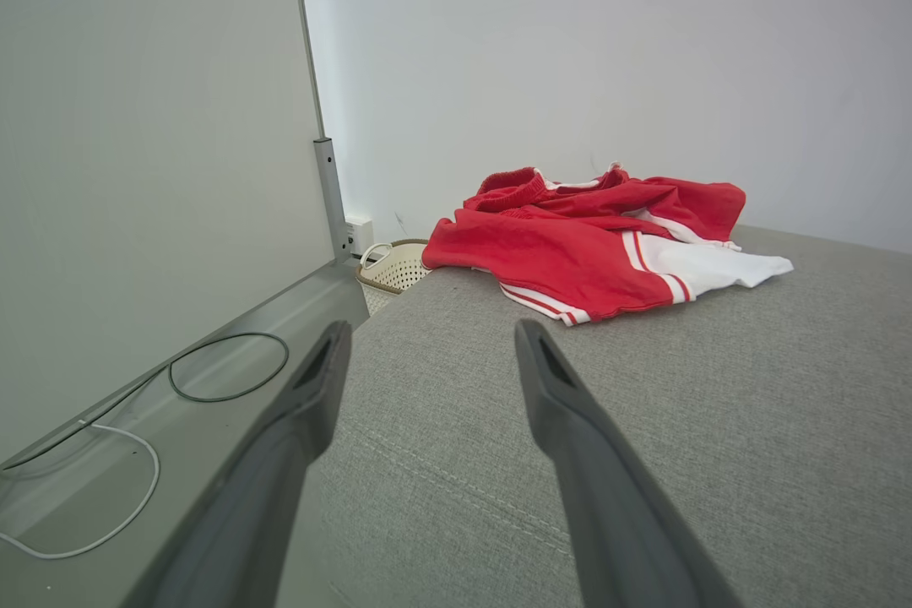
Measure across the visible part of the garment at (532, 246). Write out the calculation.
Actual size ≈ 28.7 cm
Opposite edges: (424, 250), (730, 241)
Size in the image = √((730 − 424)² + (250 − 241)²) = 306 px
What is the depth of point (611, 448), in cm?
6.7
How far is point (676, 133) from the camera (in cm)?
61.3
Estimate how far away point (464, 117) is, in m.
0.80
